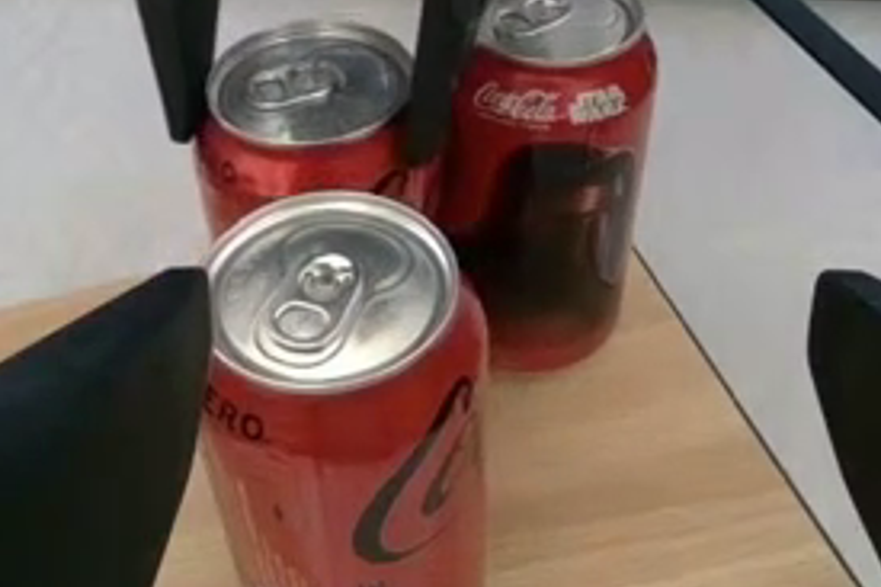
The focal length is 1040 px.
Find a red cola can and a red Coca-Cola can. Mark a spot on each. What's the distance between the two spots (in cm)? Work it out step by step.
Red cola can: pixel (305, 88), depth ≈ 26.7 cm
Red Coca-Cola can: pixel (562, 65), depth ≈ 26.8 cm
Gap in the image plane ≈ 6.6 cm
Depth gap = 26.8 - 26.7 = 0.1 cm
Distance = sqrt(gap in the image plane^2 + depth gap^2) = sqrt(6.6^2 + 0.1^2) = 6.6 cm
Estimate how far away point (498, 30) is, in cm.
27.8
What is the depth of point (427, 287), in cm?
20.5
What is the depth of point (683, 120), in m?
0.517
